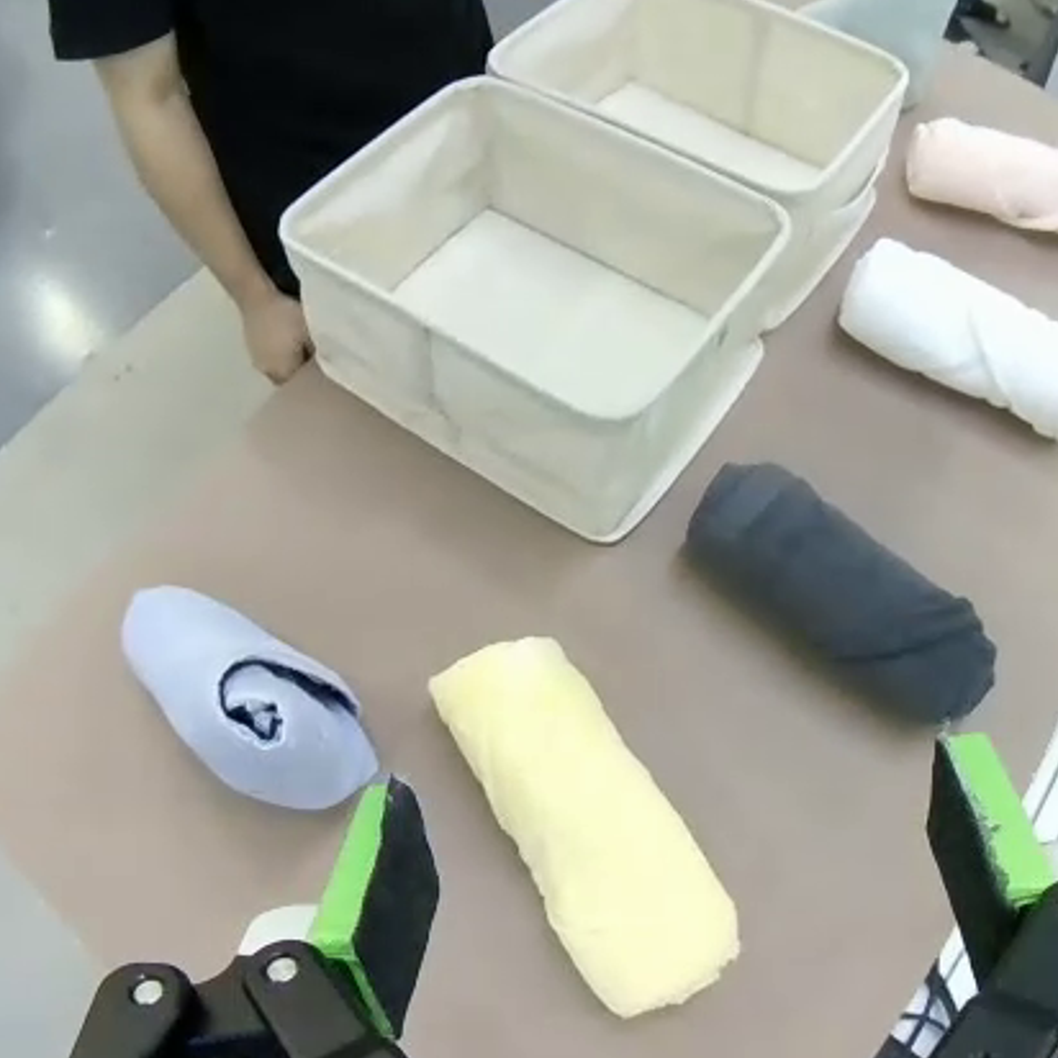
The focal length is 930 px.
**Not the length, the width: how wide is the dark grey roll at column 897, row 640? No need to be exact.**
8 centimeters

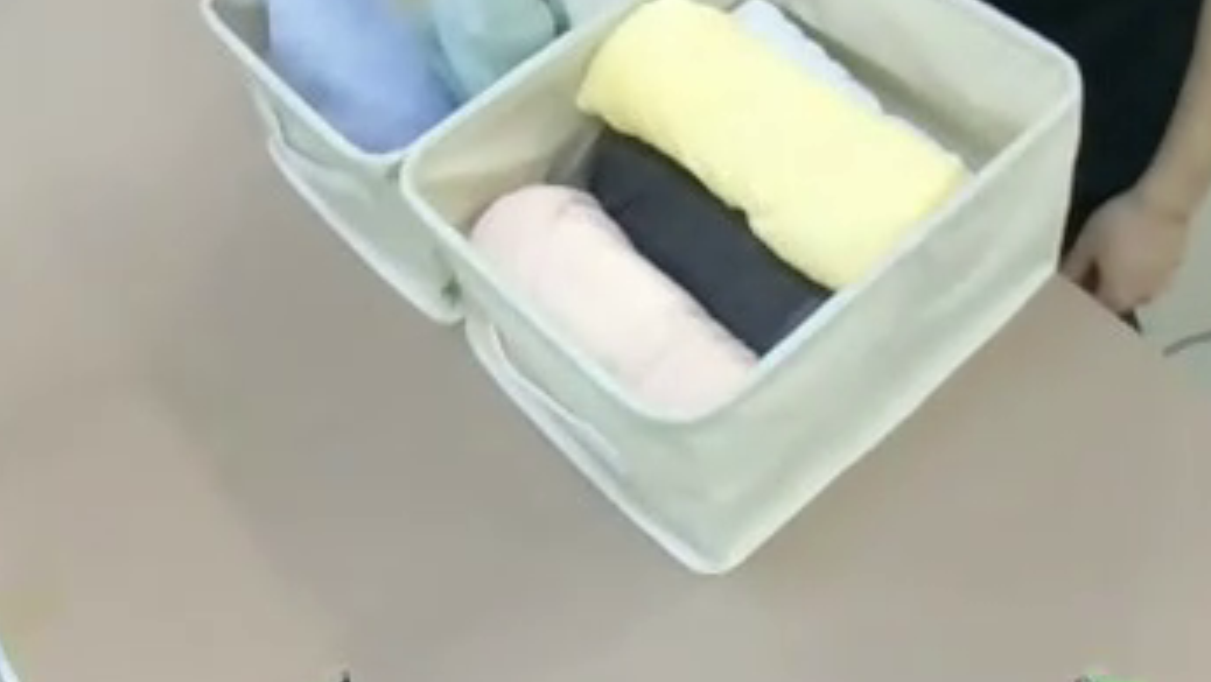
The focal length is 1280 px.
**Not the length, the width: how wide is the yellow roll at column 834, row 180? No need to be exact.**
7 centimeters

